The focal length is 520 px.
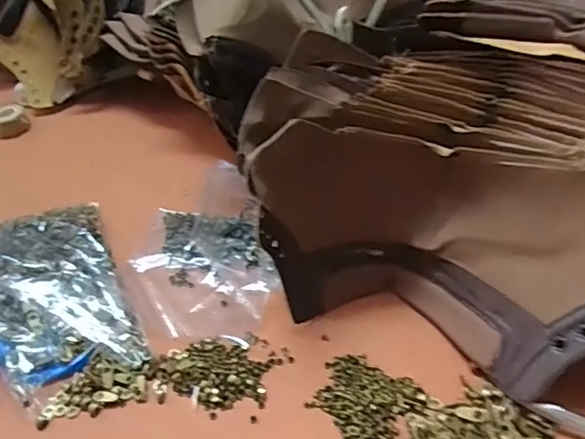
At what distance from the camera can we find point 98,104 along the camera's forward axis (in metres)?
0.818

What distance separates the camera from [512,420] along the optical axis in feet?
1.147

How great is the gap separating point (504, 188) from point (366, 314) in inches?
5.38

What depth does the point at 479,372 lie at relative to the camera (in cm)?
38.3

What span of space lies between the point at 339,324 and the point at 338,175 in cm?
11.9

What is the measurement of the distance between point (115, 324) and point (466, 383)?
270 millimetres

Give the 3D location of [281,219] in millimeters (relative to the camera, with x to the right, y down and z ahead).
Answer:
(-9, 1, 382)

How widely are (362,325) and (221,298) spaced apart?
120mm

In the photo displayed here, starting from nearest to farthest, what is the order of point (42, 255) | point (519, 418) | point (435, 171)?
point (519, 418), point (435, 171), point (42, 255)

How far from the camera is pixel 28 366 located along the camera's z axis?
38.8 centimetres

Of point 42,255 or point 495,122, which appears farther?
point 42,255

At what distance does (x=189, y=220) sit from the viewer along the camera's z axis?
0.511 m

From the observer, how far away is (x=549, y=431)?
1.150 ft

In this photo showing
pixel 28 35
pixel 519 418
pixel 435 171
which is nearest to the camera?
pixel 519 418

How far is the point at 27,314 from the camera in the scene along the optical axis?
42.8 cm

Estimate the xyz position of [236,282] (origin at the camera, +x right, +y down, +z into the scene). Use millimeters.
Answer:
(-49, 56, 453)

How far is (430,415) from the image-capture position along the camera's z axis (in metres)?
0.358

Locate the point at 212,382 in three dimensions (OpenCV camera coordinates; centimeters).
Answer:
(-5.9, 12.0, 37.7)

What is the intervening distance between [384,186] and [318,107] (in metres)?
0.078

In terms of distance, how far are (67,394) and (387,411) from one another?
234 millimetres

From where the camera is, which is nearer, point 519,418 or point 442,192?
point 519,418

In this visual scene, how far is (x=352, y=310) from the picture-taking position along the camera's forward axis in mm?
428
